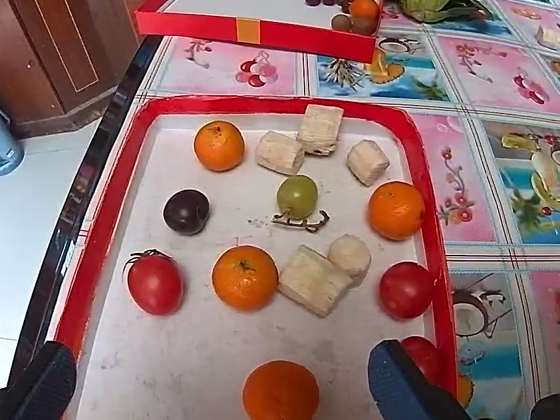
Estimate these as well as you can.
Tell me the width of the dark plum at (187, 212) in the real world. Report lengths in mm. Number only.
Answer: 28
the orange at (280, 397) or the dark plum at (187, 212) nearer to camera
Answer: orange
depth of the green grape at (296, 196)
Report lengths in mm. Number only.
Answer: 247
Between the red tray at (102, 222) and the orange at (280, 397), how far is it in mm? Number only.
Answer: 149
